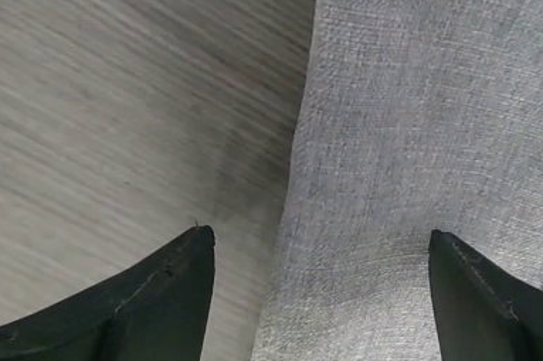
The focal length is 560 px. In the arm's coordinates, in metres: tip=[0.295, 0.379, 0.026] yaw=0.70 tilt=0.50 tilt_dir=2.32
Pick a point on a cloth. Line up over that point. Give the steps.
Cloth: at (508, 68)
Going straight down, the gripper lands at: (319, 244)
Error right in the image ≈ 0.044 m
Error up in the image ≈ 0.048 m
Image right, in the arm's axes = (cos(yaw), sin(yaw)) = (cos(0.70), sin(0.70)) = (0.765, 0.644)
Image up, in the arm's axes = (-sin(yaw), cos(yaw)) = (-0.644, 0.765)
Move = error right × image right + error up × image up = 0.044 × (0.765, 0.644) + 0.048 × (-0.644, 0.765) = (0.003, 0.065) m
New position = tip + move = (0.295, 0.379) + (0.003, 0.065) = (0.298, 0.444) m
Distance to move = √(0.003² + 0.065²) = 0.065 m
Lined up already (within 0.02 m)? 0.065 ≥ 0.02, so no
